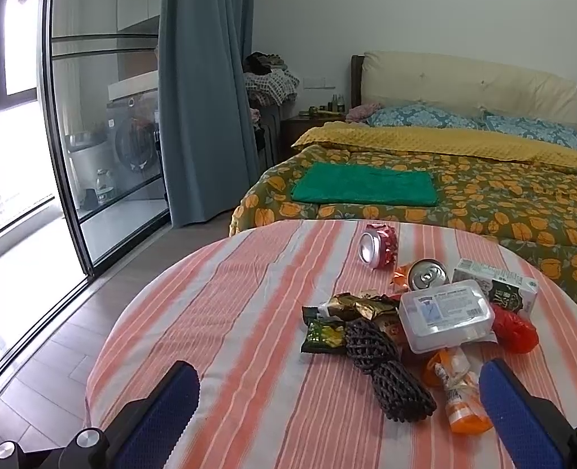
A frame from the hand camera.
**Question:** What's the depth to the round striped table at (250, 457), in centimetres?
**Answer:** It's roughly 24.9 centimetres from the lens.

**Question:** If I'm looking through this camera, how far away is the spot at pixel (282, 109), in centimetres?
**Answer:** About 250.8 centimetres.

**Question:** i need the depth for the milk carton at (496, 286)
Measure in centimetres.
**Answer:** It's about 38.1 centimetres away.

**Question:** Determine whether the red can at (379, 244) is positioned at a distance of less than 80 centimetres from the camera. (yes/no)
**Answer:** Yes.

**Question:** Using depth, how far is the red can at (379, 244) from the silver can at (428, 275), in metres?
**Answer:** Somewhere around 0.103 metres.

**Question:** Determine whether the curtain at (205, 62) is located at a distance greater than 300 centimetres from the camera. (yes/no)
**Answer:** No.

